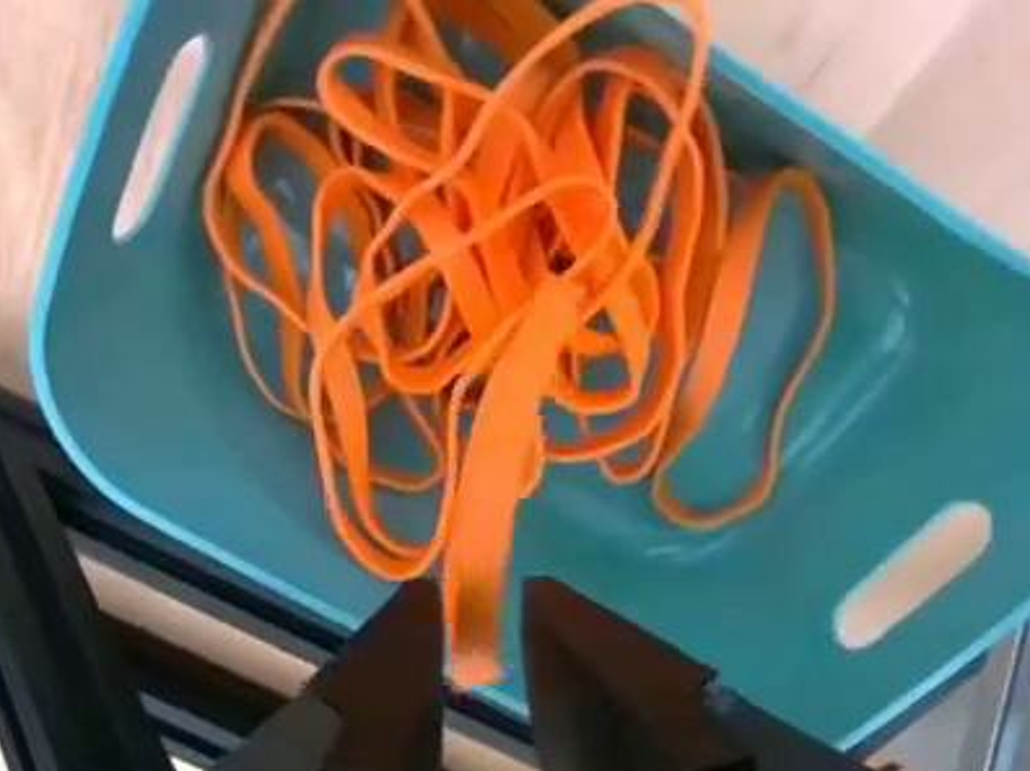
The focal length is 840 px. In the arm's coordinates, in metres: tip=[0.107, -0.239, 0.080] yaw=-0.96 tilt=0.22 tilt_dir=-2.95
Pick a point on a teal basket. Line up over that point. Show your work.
Teal basket: pixel (927, 432)
Spot straight below the gripper: (480, 351)
Error right in the picture: about 0.083 m
Error up in the picture: about 0.000 m
Picture right, in the arm's axes = (cos(yaw), sin(yaw)) = (cos(-0.96), sin(-0.96)) = (0.574, -0.819)
Picture up, in the arm's axes = (-sin(yaw), cos(yaw)) = (0.819, 0.574)
Move = error right * picture right + error up * picture up = 0.083 * (0.574, -0.819) + 0.000 * (0.819, 0.574) = (0.048, -0.068) m
Target = tip + move = (0.107, -0.239) + (0.048, -0.068) = (0.155, -0.307) m
Distance to move = sqrt(0.048^2 + (-0.068)^2) = 0.083 m
Lined up to begin with (within 0.02 m)? 0.083 >= 0.02, so no
